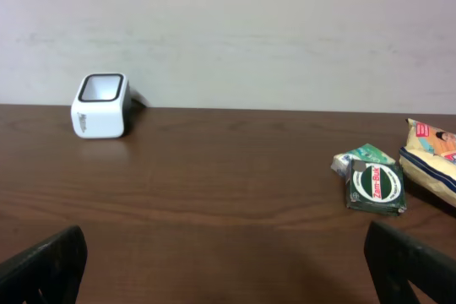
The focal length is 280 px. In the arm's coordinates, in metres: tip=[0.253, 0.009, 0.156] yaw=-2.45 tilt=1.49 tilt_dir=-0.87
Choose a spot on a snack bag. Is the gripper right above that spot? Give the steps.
Snack bag: pixel (446, 160)
Going straight down, the gripper lands: below the image
Gap right in the image ~ 0.259 m
Gap up in the image ~ 0.208 m
Image right, in the arm's axes = (cos(yaw), sin(yaw)) = (cos(-2.45), sin(-2.45)) = (-0.770, -0.638)
Image up, in the arm's axes = (-sin(yaw), cos(yaw)) = (0.638, -0.770)
Move = gap right * image right + gap up * image up = 0.259 * (-0.770, -0.638) + 0.208 * (0.638, -0.770) = (-0.067, -0.325) m
Goal = tip + move = (0.253, 0.009) + (-0.067, -0.325) = (0.186, -0.316) m
Length of the move = sqrt((-0.067)**2 + (-0.325)**2) = 0.332 m
Lined up (within 0.02 m)? 0.332 >= 0.02, so no
